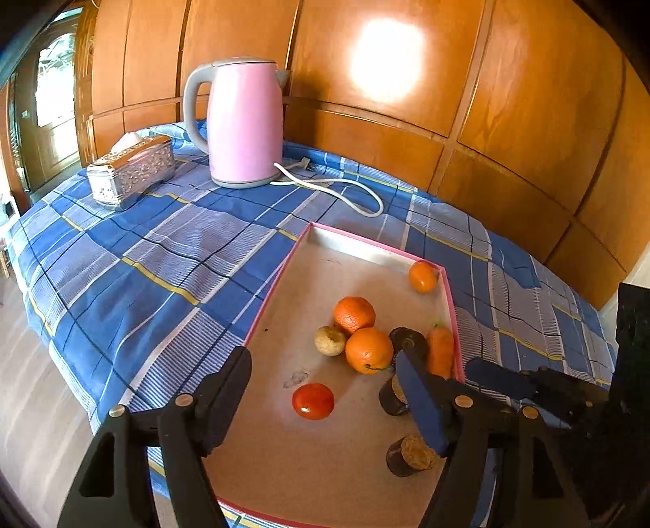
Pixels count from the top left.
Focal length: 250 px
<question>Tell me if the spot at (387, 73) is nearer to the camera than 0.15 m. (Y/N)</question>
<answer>N</answer>
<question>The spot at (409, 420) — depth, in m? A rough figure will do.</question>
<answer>0.18</answer>
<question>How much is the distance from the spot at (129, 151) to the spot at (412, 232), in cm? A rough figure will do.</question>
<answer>54</answer>
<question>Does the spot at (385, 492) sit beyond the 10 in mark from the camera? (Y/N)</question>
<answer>N</answer>
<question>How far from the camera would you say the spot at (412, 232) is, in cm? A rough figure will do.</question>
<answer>40</answer>
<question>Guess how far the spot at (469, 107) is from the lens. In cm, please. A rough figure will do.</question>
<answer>35</answer>
